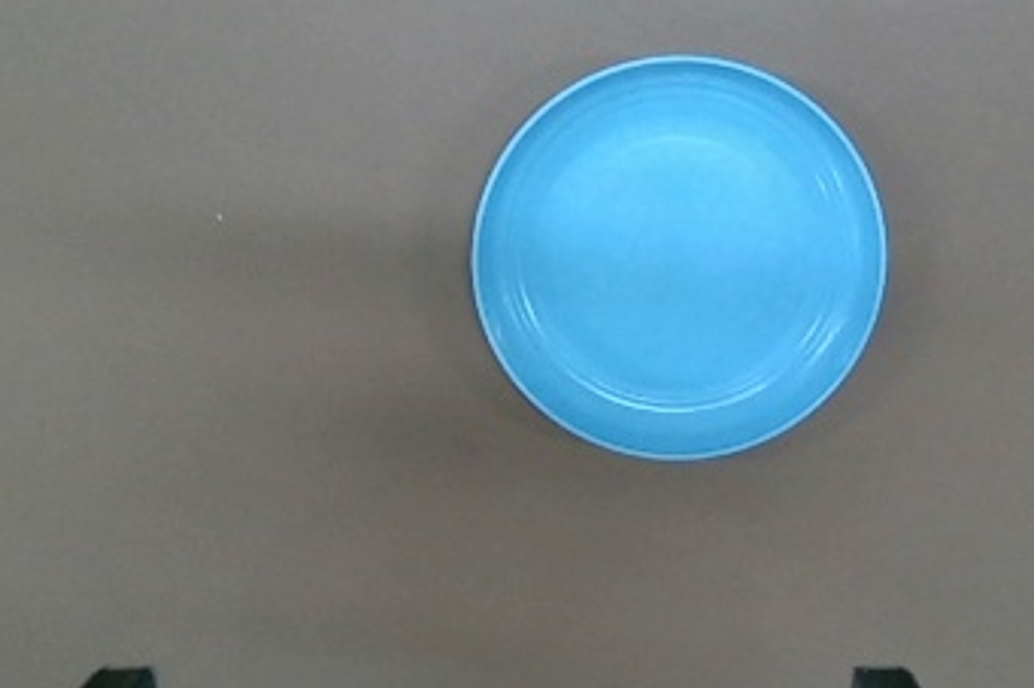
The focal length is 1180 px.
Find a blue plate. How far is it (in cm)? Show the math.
Position in the image: (677, 237)
Edge pixels: (474, 259), (883, 259)
Span in pixels = 883 - 474 = 409 px
Actual span ≈ 19.5 cm
Distance from the camera = focal length * actual span / span in pixels = 1180 * 19.5 / 409 = 56.3 cm
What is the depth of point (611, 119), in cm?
56.1
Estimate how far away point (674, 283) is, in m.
0.578
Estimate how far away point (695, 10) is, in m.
0.560
